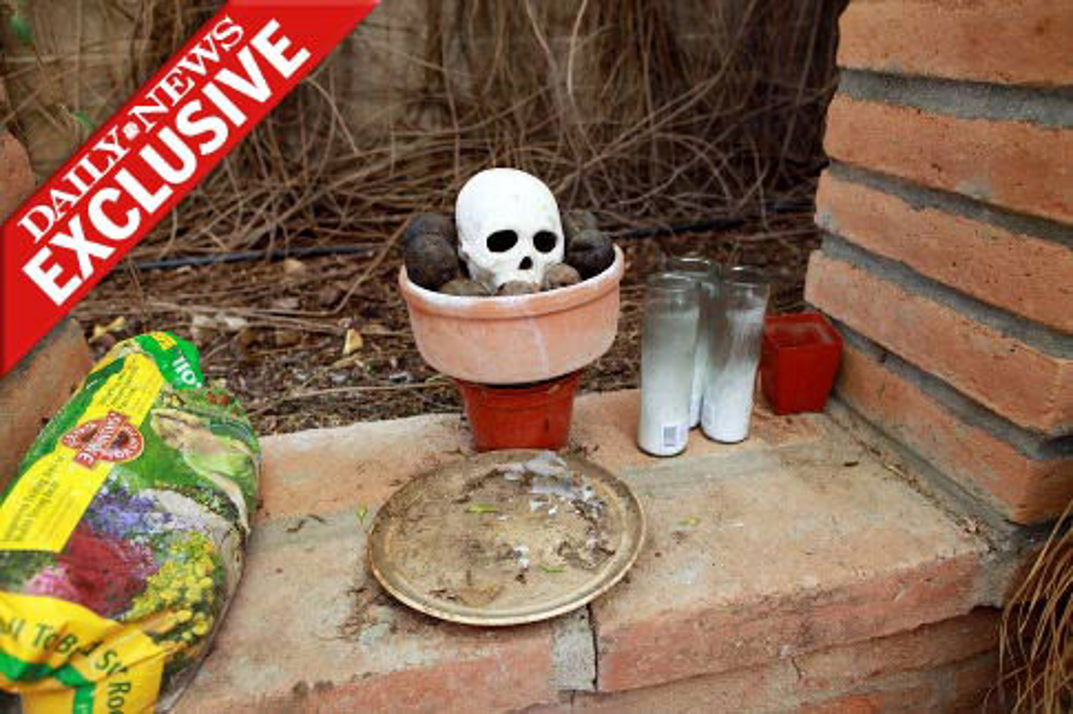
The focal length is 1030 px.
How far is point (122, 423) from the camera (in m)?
1.057
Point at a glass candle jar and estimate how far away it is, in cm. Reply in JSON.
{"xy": [667, 363], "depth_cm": 117.4}
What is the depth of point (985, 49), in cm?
102.2
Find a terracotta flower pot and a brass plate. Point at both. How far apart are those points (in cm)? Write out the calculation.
Terracotta flower pot: at (516, 330), depth ≈ 109.4 cm
Brass plate: at (505, 538), depth ≈ 106.1 cm
Offset in the image plane ≈ 21.5 cm
Depth offset = 109.4 - 106.1 = 3.3 cm
Straight-line distance = sqrt(offset in the image plane^2 + depth offset^2) = sqrt(21.5^2 + 3.3^2) = 21.8 cm
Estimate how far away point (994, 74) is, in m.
1.015
